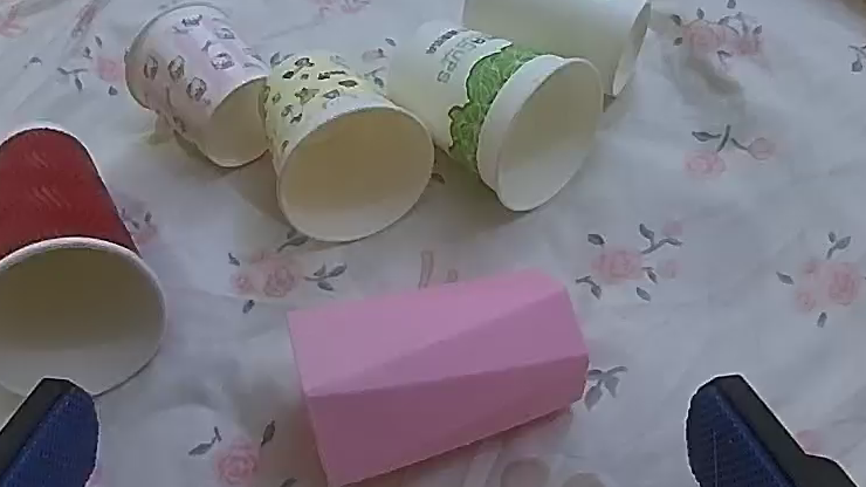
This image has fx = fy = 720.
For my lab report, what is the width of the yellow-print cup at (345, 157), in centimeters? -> Roughly 6.5 centimeters.
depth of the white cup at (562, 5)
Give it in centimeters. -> Its depth is about 32.8 centimeters.
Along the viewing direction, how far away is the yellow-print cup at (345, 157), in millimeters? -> Maybe 299 millimeters.
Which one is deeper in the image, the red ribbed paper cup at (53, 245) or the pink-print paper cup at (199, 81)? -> That's the pink-print paper cup.
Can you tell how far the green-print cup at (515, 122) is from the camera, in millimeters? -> About 281 millimeters from the camera.
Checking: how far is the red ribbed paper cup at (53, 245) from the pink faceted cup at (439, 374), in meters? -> About 0.148 meters.
